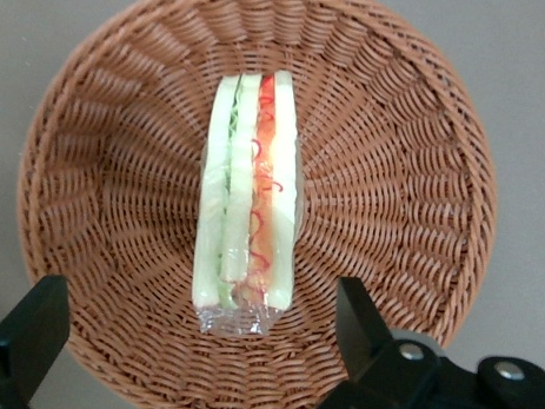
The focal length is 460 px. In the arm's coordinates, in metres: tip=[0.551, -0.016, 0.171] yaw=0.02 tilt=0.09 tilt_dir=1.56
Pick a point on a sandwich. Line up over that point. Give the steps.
Sandwich: pixel (246, 202)
Going straight down, the gripper lands at: (213, 239)
Error right in the picture: about 0.016 m
Error up in the picture: about 0.014 m
Picture right, in the arm's axes = (cos(yaw), sin(yaw)) = (cos(0.02), sin(0.02)) = (1.000, 0.020)
Picture up, in the arm's axes = (-sin(yaw), cos(yaw)) = (-0.020, 1.000)
Move = error right * picture right + error up * picture up = 0.016 * (1.000, 0.020) + 0.014 * (-0.020, 1.000) = (0.016, 0.014) m
Target = tip + move = (0.551, -0.016) + (0.016, 0.014) = (0.567, -0.002) m
Distance to move = sqrt(0.016^2 + 0.014^2) = 0.021 m
Lined up before the move (within 0.02 m)? 0.021 >= 0.02, so no
